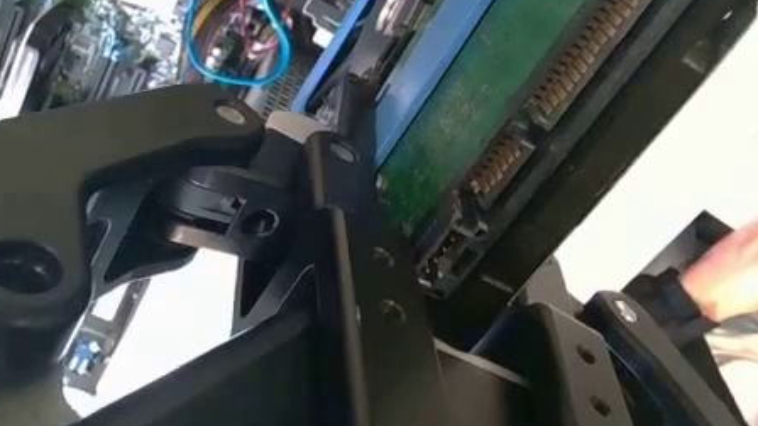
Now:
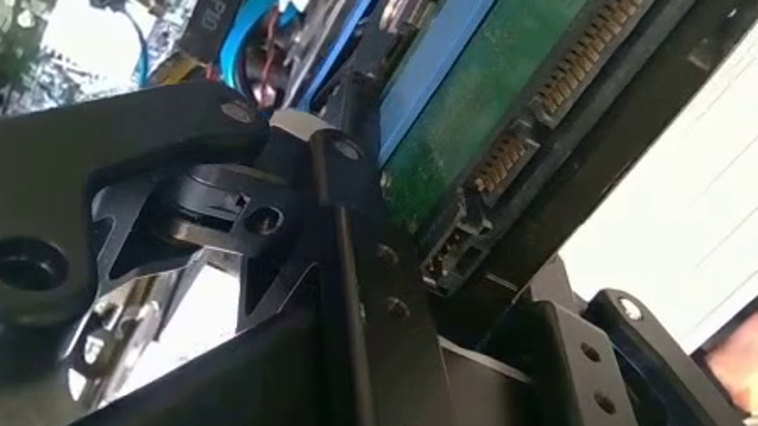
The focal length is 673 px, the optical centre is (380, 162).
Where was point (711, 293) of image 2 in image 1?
[666, 203]
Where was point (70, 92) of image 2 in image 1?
[122, 22]
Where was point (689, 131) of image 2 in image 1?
hidden
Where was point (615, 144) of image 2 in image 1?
on the gripper
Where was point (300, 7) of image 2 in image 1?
out of view
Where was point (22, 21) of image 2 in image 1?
out of view
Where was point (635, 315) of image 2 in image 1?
on the gripper
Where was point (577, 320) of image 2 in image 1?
on the gripper
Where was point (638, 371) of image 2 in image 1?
on the gripper
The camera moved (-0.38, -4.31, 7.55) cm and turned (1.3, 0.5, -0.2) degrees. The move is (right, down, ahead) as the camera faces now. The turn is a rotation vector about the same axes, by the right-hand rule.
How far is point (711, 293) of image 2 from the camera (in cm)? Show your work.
Same point in image 1: (666, 203)
Lens distortion: small
Corrected for the turn = (666, 203) rotated by (-1.3, -0.5, 0.2) degrees = (659, 219)
Shift in y = 219 - 293 = -74 px
Pixels from centre = 219 - 162 = 57 px
Depth = (focal length * move down - pixels from centre * move ahead) / shift = (673 * (-4.31) - 57 * 7.55) / (-74) = (-2900.63 - 430.35) / (-74) = -3330.98 / (-74) = 45.0 cm
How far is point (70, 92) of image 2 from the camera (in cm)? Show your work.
Same point in image 1: (122, 22)
Lens distortion: small
Corrected for the turn = (122, 22) rotated by (-1.3, -0.5, 0.2) degrees = (117, 37)
Shift in y = 37 - 92 = -55 px
Pixels from centre = 37 - 162 = -125 px
Depth = (focal length * move down - pixels from centre * move ahead) / shift = (673 * (-4.31) - (-125) * 7.55) / (-55) = (-2900.63 - (-943.75)) / (-55) = -1956.88 / (-55) = 35.6 cm
